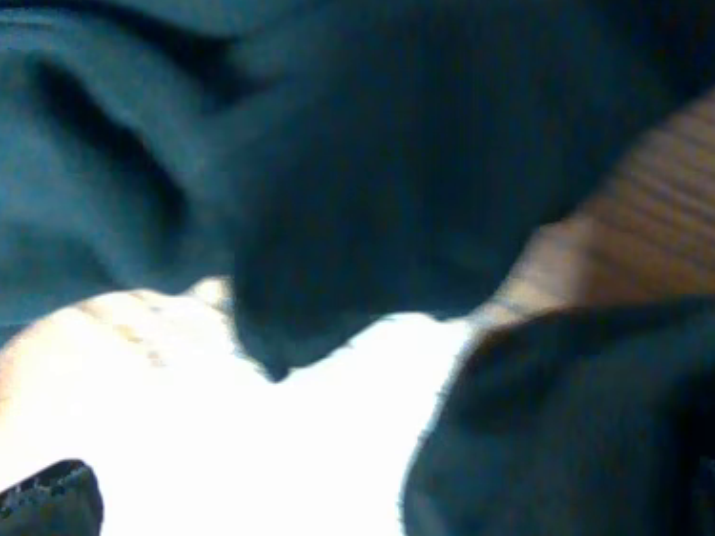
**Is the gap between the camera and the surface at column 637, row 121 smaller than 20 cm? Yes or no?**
Yes.

